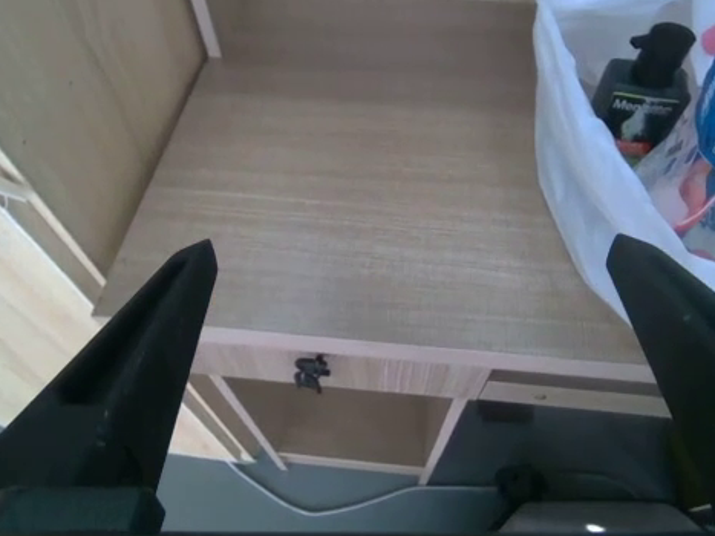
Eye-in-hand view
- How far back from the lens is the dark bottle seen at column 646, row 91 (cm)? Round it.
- Around 38 cm
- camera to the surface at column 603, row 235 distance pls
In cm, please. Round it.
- Around 35 cm
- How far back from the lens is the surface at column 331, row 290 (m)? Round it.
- Around 0.39 m
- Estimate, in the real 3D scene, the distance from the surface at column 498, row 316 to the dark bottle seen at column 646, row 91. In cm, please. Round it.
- Around 20 cm
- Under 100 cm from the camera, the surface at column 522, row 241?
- Yes
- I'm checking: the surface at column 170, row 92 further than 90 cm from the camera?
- No
